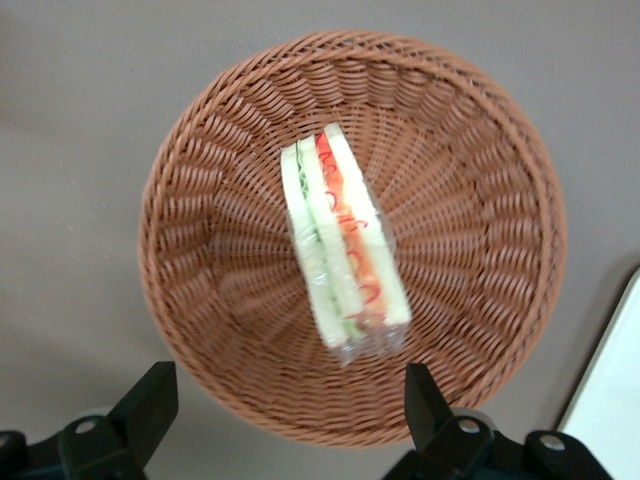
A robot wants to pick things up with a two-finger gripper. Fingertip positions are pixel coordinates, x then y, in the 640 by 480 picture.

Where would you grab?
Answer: [[293, 273], [399, 234]]

